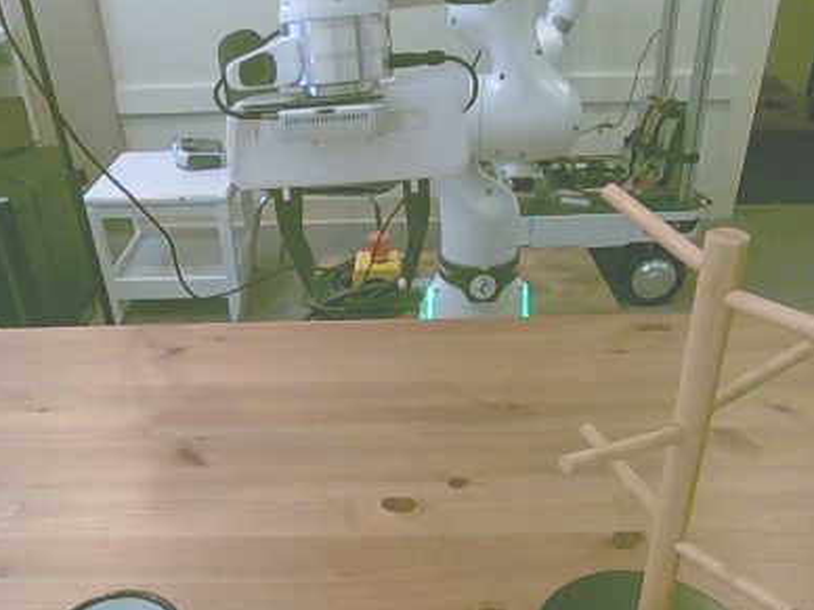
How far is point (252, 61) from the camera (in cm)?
63.0
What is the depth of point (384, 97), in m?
0.638
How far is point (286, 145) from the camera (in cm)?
66.7
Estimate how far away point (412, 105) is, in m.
0.640
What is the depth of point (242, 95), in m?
0.647
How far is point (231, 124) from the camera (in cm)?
66.1
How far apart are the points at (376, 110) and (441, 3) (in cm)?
11.4
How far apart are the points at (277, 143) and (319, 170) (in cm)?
4.1
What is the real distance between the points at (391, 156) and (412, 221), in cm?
5.7
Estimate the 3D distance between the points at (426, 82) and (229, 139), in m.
0.167
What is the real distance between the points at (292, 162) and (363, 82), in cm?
8.7
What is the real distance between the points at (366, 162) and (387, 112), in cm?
4.3
